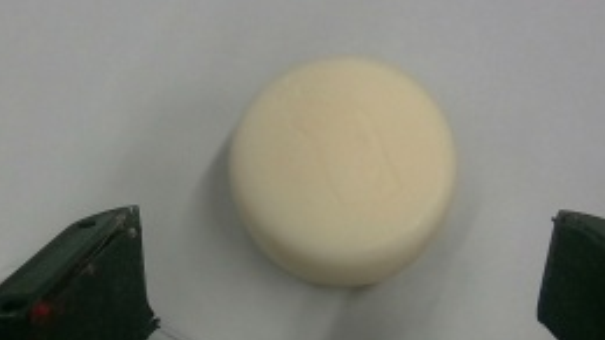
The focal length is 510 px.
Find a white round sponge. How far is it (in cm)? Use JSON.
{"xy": [343, 150], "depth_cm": 13.8}
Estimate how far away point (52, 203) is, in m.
0.18
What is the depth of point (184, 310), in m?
0.17
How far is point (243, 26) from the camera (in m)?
0.19
